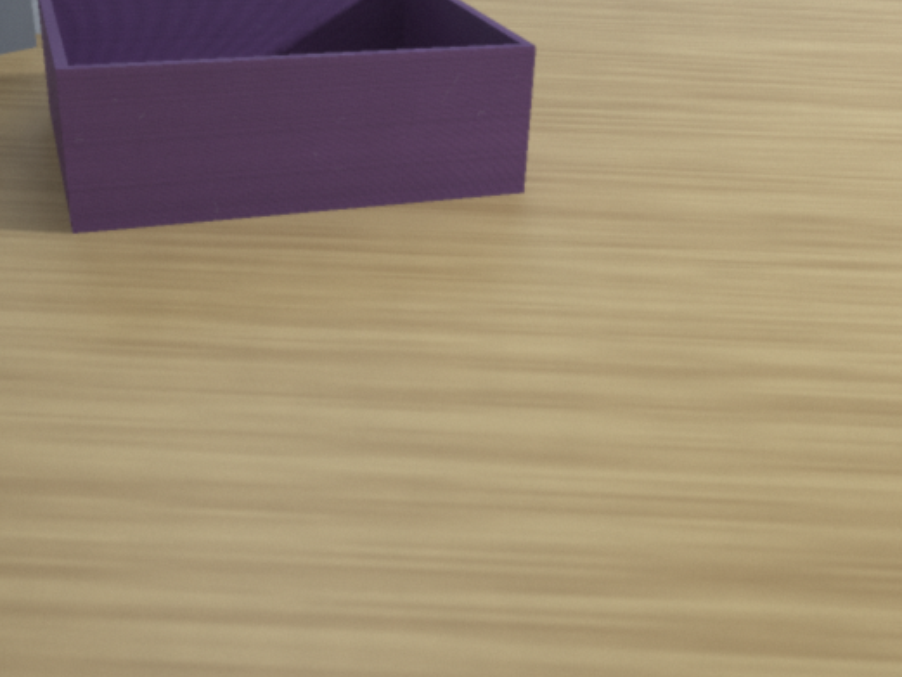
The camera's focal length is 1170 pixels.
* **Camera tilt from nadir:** 62 deg
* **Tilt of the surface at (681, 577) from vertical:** 90 deg
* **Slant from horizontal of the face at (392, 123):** 90 deg
